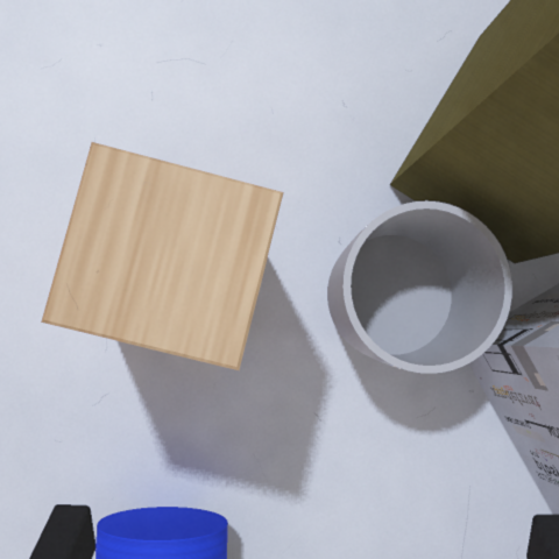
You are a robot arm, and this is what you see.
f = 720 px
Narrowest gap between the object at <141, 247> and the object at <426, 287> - 27 mm
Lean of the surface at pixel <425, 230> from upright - 3 deg
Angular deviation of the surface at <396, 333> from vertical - 90 deg
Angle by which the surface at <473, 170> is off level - 90 deg
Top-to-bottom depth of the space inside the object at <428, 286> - 51 mm
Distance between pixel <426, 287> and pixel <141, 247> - 147 mm
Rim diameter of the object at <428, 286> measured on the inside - 53 mm
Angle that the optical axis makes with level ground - 84 deg
